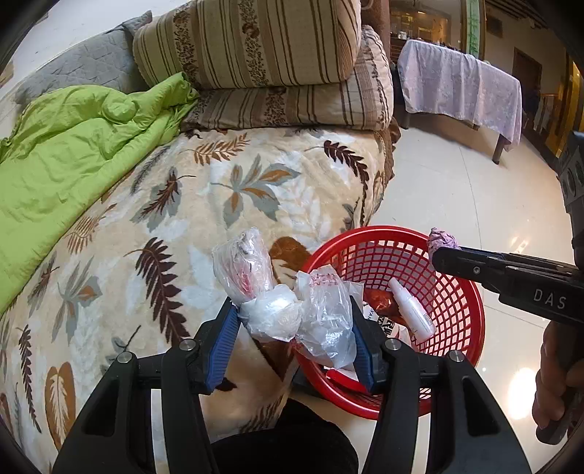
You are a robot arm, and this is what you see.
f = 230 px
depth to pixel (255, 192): 0.33 m
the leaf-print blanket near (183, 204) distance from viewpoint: 0.33 m
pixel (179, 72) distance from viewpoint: 0.51 m
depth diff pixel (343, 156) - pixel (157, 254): 0.11 m
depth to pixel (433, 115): 1.63 m
